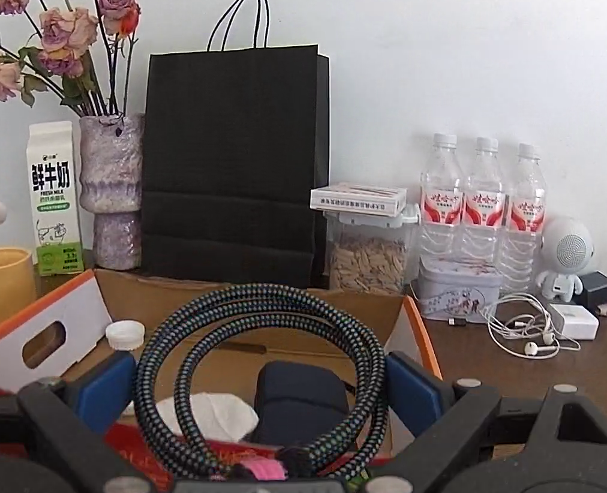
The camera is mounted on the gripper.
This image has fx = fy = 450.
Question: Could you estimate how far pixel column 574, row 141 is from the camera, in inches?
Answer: approximately 22.2 inches

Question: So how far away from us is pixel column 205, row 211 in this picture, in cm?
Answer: approximately 59.1 centimetres

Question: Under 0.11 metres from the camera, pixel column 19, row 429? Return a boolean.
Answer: true

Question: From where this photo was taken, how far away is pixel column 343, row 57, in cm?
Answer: approximately 60.7 centimetres

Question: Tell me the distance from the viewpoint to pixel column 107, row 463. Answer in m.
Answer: approximately 0.058 metres

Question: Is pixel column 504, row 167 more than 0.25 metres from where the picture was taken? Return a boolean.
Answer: true

